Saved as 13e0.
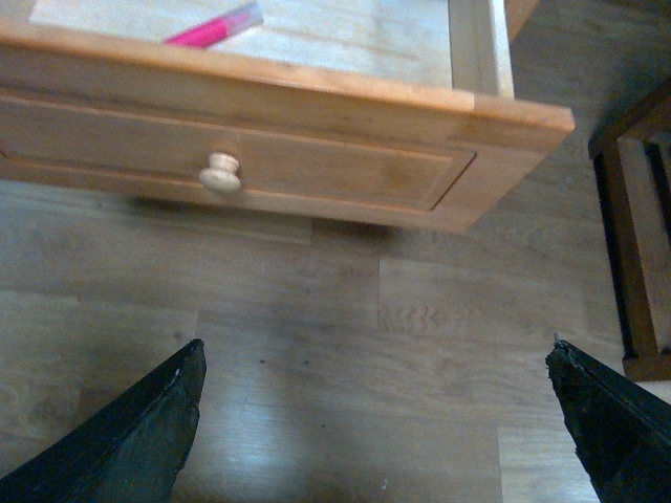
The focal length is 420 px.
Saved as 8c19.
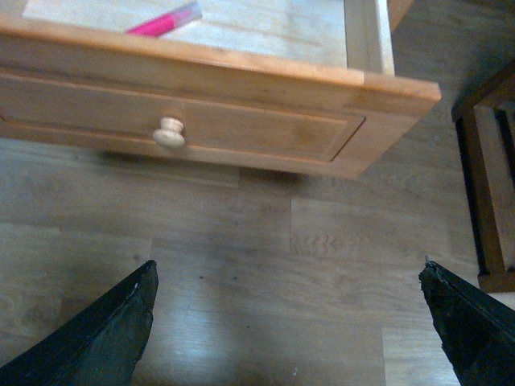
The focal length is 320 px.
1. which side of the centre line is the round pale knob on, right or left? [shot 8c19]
Left
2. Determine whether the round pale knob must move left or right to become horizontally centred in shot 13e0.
Right
